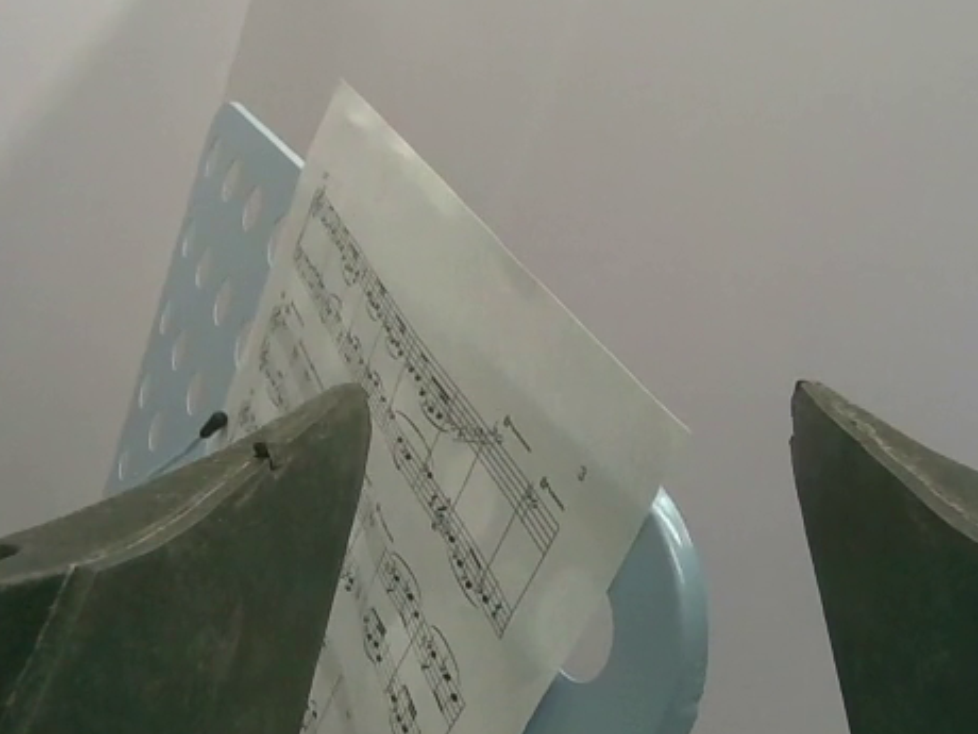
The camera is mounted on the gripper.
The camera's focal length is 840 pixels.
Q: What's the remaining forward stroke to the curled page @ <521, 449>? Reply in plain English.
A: The curled page @ <521, 449>: 0.6 cm.
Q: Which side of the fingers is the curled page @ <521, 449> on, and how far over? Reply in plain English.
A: Probably 1.2 cm left.
